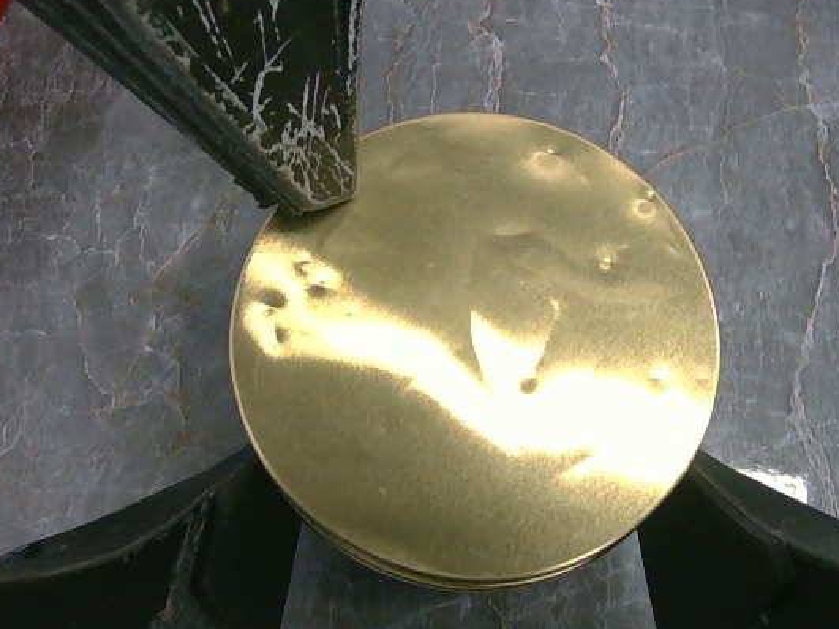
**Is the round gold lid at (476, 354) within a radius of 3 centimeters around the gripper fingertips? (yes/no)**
No.

